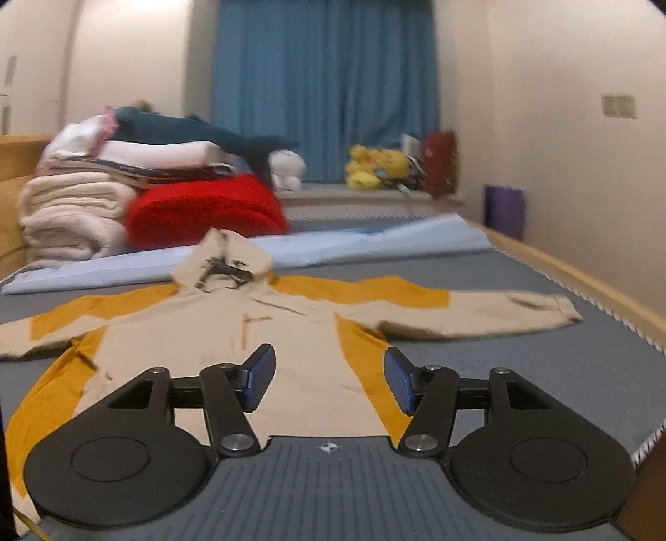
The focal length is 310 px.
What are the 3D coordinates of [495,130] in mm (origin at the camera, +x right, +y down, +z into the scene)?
(989, -891, 1540)

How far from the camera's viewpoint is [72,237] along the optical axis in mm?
930

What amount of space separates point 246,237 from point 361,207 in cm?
77.3

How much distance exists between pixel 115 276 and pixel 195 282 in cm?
34.9

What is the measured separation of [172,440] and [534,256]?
1.177 m

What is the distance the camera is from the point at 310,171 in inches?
89.14

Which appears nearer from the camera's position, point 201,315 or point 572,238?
point 201,315

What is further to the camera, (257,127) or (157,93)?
(257,127)

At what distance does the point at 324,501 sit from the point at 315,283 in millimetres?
796

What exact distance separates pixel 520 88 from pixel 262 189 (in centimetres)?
149.4

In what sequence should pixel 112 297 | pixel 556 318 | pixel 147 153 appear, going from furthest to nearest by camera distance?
pixel 147 153 > pixel 112 297 > pixel 556 318

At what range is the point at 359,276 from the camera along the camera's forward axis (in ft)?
2.936

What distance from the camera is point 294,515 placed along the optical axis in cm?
3.8

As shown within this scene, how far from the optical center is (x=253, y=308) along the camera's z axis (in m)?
0.703

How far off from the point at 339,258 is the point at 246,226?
0.362 meters

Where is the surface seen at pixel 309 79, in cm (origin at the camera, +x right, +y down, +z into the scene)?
(-17.6, -152.4, 204.0)

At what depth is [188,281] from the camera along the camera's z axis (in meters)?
0.769

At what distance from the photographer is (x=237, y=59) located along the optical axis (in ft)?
6.215

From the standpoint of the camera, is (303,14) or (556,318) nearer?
(556,318)

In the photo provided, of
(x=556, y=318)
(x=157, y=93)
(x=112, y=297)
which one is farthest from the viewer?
(x=157, y=93)

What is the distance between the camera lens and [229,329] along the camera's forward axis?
60.7 cm

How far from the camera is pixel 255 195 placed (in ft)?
3.658

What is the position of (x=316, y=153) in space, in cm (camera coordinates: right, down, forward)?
(-12.4, -94.2, 224.3)
